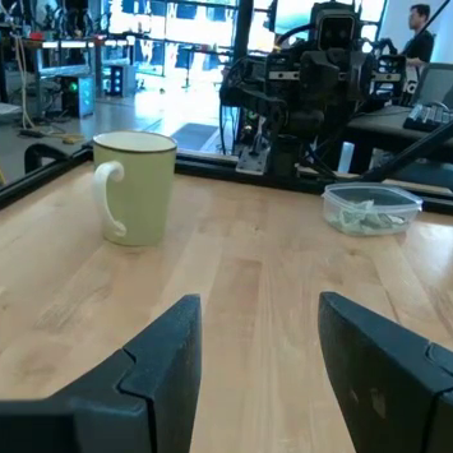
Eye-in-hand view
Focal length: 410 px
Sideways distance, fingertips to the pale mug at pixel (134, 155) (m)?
0.100 m left.
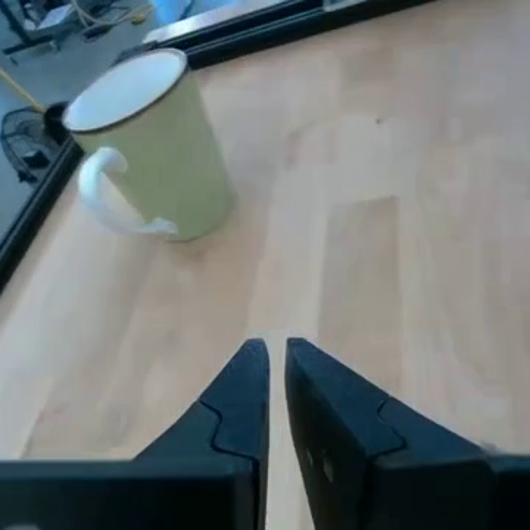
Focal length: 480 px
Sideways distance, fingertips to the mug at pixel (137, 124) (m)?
0.067 m left.
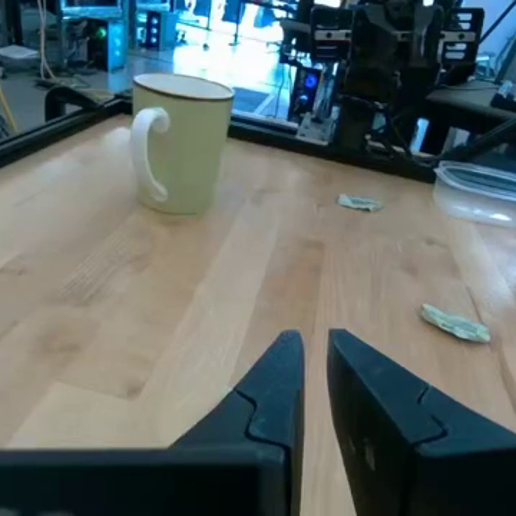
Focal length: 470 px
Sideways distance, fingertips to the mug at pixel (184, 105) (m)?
0.085 m left.
